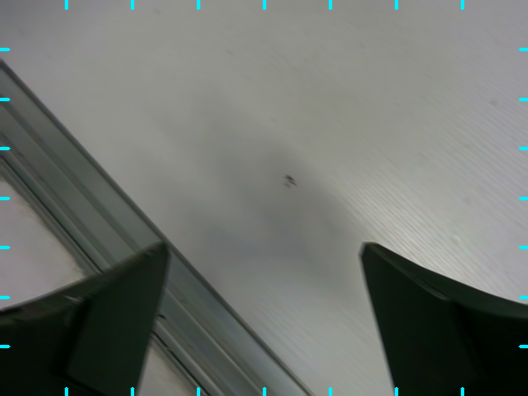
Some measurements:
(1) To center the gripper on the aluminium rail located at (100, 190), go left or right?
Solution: left
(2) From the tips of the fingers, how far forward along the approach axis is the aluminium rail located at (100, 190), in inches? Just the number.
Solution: 5.5
